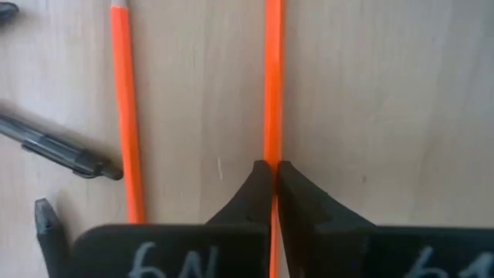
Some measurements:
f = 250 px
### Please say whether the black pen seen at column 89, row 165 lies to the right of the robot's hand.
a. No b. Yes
a.

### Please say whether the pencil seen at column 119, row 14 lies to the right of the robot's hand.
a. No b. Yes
a.

